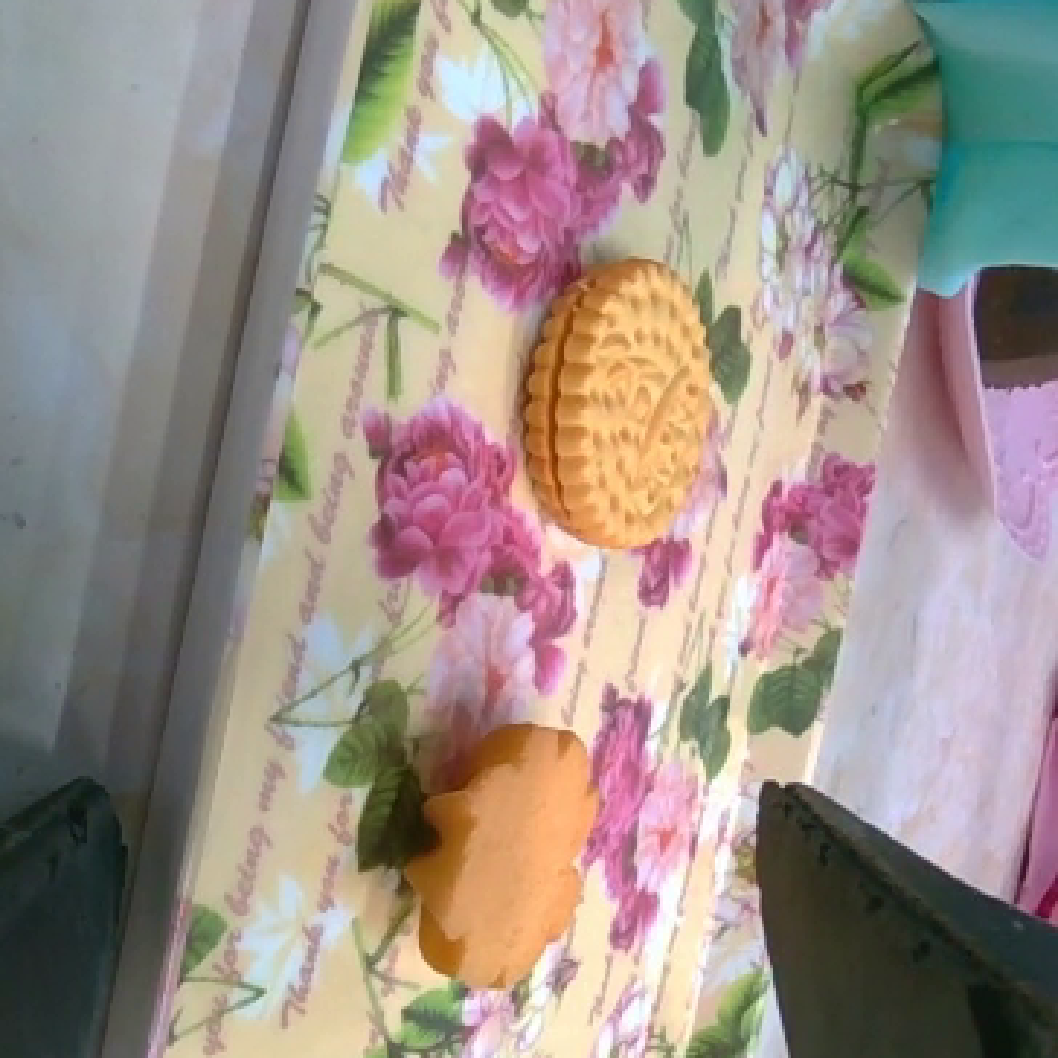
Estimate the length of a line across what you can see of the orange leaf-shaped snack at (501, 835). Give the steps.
Actual span ≈ 4.1 cm
Edge pixels: (473, 986), (522, 726)
Span in pixels = √((522 - 473)² + (986 - 726)²) = 265 px
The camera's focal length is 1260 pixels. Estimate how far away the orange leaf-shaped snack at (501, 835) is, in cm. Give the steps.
Depth = focal length × actual span / span in pixels = 1260 × 4.1 / 265 = 19.5 cm
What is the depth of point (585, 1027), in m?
0.264
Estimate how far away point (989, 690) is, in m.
0.542
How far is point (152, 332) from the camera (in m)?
0.146
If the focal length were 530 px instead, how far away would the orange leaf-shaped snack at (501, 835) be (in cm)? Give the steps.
Depth = focal length × actual span / span in pixels = 530 × 4.1 / 265 = 8.2 cm
